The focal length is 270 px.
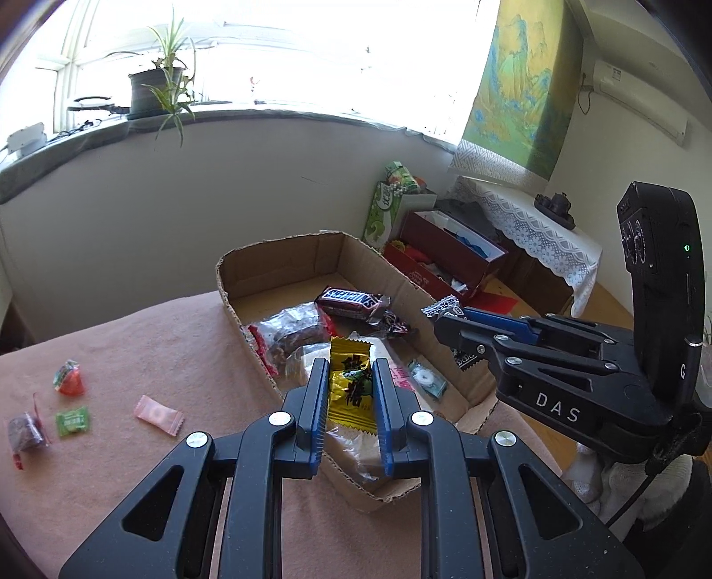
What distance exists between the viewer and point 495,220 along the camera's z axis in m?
0.991

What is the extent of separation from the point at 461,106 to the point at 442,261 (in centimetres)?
172.0

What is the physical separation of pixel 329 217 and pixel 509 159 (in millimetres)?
1070

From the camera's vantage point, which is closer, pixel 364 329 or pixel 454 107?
pixel 364 329

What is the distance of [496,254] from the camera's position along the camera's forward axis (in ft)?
2.636

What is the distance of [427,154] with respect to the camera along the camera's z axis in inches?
34.65

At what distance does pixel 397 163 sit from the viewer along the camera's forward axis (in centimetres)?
80.1

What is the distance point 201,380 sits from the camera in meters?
0.213

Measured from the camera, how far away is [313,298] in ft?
1.052

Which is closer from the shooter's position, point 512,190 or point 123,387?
point 123,387

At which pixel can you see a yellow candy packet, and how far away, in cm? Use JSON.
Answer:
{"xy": [349, 384], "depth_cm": 11.4}

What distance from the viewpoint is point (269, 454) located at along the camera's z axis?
63mm

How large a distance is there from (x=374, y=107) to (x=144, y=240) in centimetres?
152.0

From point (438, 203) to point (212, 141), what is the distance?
800 mm

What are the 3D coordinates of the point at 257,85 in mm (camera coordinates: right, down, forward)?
(-454, -1022, 986)

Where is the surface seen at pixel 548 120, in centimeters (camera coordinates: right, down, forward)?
(125.3, -111.0, 112.4)

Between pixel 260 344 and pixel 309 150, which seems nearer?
pixel 260 344

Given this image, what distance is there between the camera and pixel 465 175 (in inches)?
40.43

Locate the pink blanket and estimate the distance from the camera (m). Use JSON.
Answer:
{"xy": [156, 348], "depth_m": 0.221}
